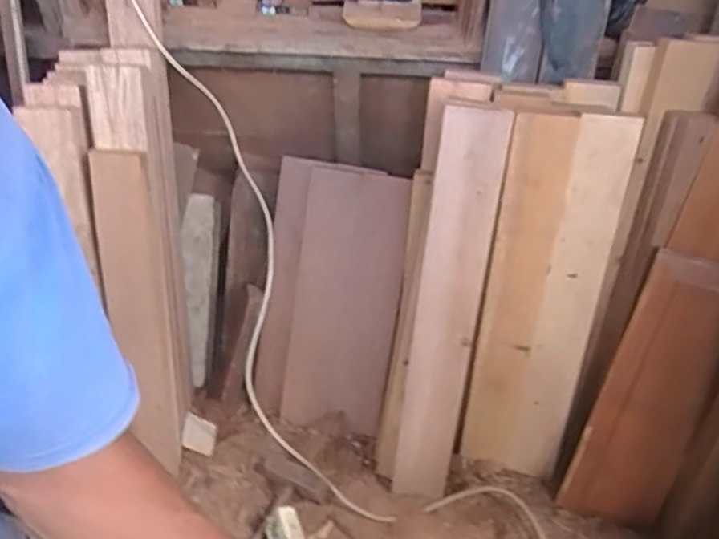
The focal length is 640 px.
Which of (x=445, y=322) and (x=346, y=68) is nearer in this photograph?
(x=445, y=322)

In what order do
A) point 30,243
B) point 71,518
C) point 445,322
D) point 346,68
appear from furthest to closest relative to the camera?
point 346,68 → point 445,322 → point 71,518 → point 30,243

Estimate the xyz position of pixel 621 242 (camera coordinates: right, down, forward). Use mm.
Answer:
(486, -50, 1181)

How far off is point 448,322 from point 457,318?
2.0cm

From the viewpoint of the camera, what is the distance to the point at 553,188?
3.524 feet

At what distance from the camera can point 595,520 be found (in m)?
1.294

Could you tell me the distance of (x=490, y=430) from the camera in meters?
1.340

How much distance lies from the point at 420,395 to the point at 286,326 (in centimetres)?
35.1

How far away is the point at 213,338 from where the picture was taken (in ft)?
5.059

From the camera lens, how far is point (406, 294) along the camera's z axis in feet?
3.982

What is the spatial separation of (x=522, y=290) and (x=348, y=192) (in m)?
0.411

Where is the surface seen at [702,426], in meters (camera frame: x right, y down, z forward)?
(0.621, 0.284, 1.152)

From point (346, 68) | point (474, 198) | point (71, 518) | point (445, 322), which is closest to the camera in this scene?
point (71, 518)

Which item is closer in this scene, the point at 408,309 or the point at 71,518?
the point at 71,518

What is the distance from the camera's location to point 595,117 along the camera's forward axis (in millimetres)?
1024

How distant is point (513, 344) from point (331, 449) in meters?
0.476

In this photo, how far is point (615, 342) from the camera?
1193mm

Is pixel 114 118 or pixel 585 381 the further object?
pixel 585 381

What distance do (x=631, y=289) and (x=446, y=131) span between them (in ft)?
1.518

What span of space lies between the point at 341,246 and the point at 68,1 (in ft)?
2.322

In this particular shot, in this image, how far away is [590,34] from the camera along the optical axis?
115.4 cm

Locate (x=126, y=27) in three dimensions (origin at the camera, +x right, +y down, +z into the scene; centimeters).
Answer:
(-43.4, -45.0, 118.5)

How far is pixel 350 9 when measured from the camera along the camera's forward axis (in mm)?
1244
